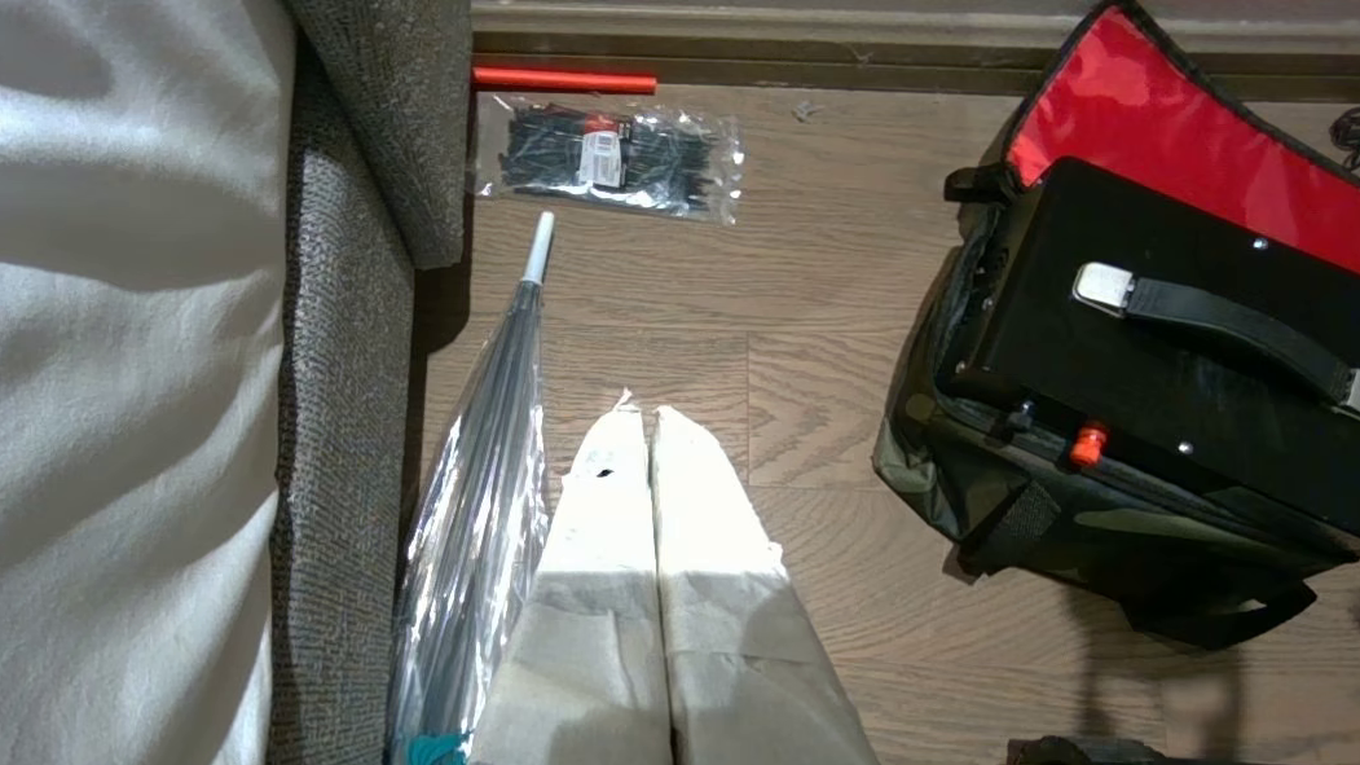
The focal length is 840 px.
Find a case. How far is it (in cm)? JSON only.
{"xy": [1158, 324], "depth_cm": 52.7}
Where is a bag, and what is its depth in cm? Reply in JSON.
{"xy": [978, 480], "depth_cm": 61.8}
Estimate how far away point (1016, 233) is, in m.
0.582
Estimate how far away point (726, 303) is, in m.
0.715
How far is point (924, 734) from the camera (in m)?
0.636
